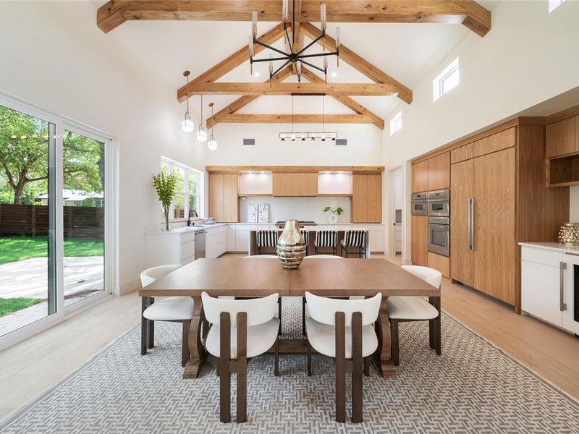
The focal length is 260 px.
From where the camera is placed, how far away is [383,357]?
192 centimetres

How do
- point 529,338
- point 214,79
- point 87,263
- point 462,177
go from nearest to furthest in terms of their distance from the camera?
point 529,338, point 87,263, point 462,177, point 214,79

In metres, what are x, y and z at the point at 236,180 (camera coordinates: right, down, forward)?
(-1.48, -1.02, 7.32)

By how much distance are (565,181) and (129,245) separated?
5.70m

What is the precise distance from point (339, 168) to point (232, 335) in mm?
6090

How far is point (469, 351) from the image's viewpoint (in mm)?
2191

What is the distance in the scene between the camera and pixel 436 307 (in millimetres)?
2137

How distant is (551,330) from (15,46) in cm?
565

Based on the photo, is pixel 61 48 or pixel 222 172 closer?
pixel 61 48

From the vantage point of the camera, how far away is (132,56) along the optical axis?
3943 millimetres

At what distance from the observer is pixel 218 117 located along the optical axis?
701cm

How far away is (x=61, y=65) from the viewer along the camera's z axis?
275cm

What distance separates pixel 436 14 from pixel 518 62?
1169 mm

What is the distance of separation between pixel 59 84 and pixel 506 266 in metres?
5.41

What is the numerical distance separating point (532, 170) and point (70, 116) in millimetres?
5212

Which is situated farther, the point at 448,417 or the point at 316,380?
the point at 316,380

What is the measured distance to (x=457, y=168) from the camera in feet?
13.3

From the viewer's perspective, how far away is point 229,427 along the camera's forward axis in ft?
4.85

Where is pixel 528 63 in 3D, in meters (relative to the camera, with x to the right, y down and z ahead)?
(2.47, -1.59, 2.66)

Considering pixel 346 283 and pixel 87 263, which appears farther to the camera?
pixel 87 263

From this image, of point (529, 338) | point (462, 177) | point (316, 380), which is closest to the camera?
point (316, 380)

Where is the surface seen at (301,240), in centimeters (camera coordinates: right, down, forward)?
(11, 20, 227)

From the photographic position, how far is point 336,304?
144cm
